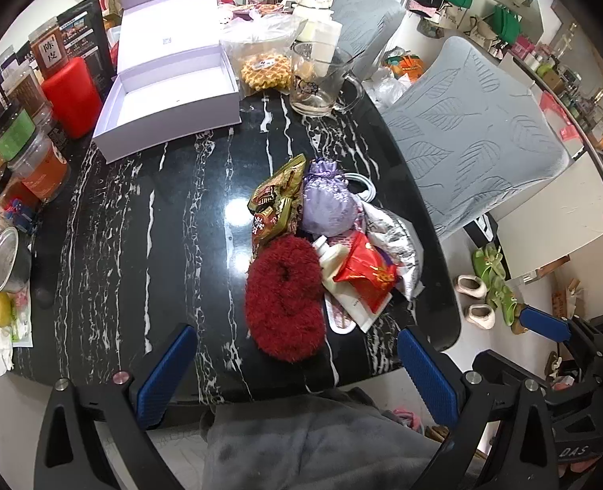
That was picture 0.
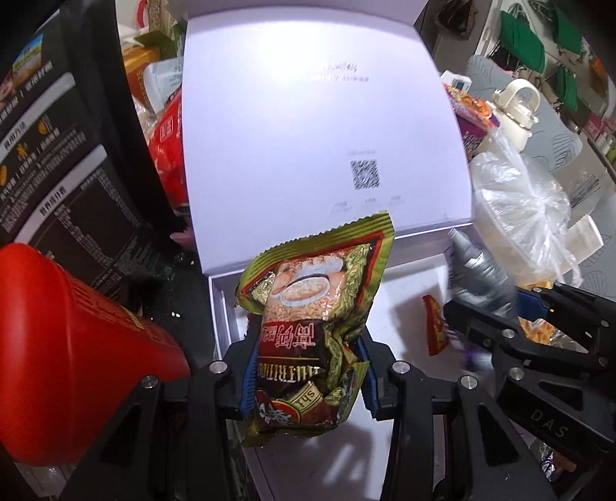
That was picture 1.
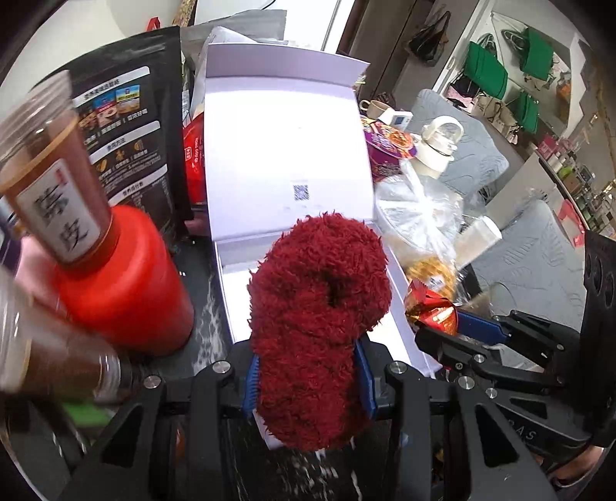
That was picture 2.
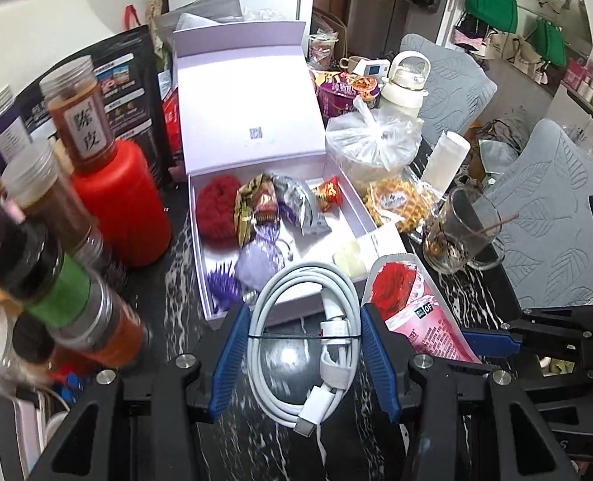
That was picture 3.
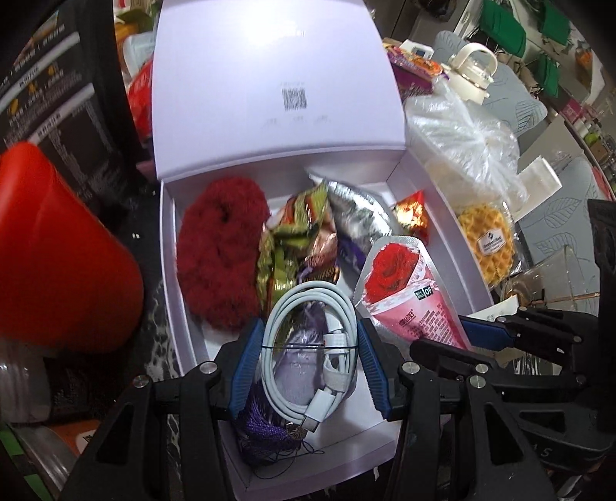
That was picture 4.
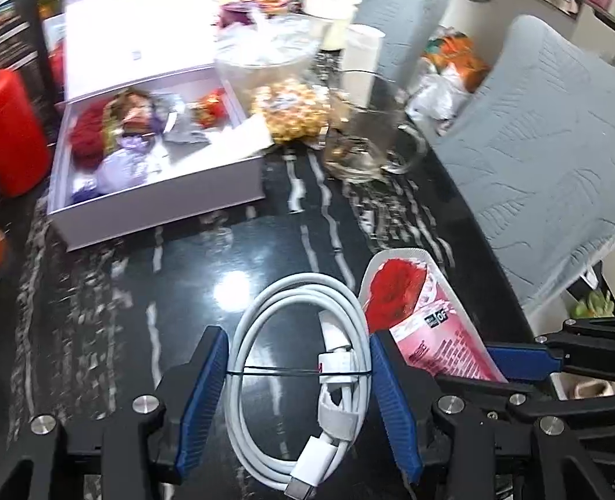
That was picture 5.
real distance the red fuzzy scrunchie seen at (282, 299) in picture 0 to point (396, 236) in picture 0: 0.131 m.
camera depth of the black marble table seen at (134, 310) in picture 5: 0.295 m.
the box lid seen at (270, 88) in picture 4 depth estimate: 0.147 m.
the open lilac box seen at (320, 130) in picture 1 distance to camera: 0.135 m.
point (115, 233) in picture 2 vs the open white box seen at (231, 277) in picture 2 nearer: Point (115, 233) in picture 2.
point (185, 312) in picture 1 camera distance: 0.180 m.
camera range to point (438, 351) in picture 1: 0.172 m.
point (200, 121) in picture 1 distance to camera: 0.119 m.
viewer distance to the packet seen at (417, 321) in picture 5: 0.166 m.
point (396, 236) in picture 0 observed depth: 0.236 m.
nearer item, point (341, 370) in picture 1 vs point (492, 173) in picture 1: Point (341, 370) in picture 1.
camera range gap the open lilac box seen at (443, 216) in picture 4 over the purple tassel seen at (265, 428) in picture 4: 0.056 m.
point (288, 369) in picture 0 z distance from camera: 0.213 m.
